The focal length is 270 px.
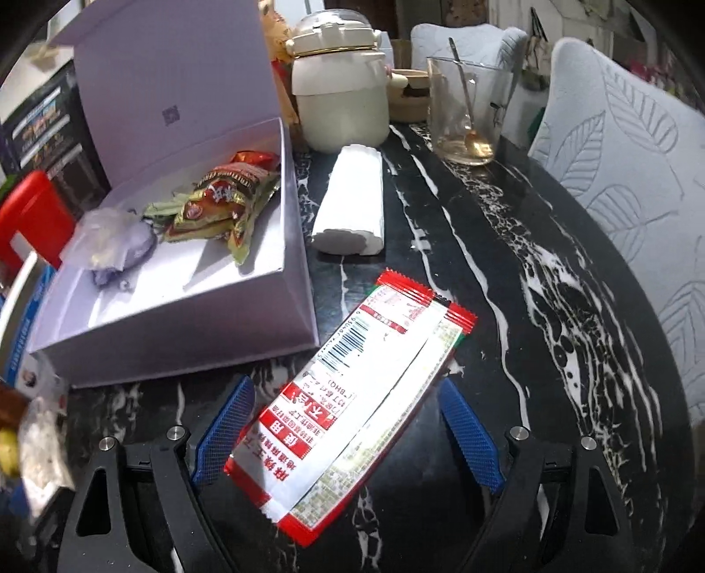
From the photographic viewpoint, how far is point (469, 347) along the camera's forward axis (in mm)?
128

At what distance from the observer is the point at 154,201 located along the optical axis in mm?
245

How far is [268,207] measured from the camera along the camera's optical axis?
21.2 centimetres

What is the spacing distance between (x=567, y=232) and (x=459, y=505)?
0.220 metres

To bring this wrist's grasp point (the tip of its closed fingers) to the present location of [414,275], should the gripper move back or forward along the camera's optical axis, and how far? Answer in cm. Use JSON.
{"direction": "forward", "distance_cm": 3.0}

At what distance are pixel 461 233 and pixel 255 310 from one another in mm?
147

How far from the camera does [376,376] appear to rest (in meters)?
0.121

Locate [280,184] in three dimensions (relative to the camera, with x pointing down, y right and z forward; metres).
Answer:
(-0.100, -0.057, 0.213)

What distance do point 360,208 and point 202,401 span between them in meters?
0.151

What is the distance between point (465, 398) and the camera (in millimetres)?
92

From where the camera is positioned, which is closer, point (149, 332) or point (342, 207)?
point (149, 332)

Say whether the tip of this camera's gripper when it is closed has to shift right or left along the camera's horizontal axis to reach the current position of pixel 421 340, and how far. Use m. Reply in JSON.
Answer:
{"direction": "right", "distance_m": 0.036}

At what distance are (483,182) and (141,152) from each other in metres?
0.356

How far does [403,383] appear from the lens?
0.119 m

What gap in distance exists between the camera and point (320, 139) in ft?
0.786

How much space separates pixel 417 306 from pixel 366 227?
0.057 m

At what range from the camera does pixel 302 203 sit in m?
0.215

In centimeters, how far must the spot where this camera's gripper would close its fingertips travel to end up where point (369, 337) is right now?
2.1

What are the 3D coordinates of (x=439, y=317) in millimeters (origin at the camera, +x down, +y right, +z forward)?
(9, 49, 137)

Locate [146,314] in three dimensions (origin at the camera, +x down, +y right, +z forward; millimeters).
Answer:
(6, -86, 92)

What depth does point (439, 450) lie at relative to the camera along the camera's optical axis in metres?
0.102

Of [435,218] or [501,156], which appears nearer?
[435,218]

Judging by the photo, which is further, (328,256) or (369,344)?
(328,256)

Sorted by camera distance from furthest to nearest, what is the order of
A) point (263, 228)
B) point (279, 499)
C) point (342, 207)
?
point (263, 228) > point (342, 207) > point (279, 499)

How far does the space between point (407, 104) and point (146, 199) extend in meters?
0.351

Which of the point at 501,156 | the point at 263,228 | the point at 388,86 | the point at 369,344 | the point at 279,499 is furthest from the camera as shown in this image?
the point at 501,156

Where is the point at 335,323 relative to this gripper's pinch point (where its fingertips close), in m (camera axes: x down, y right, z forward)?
(-0.024, -0.007, 0.016)
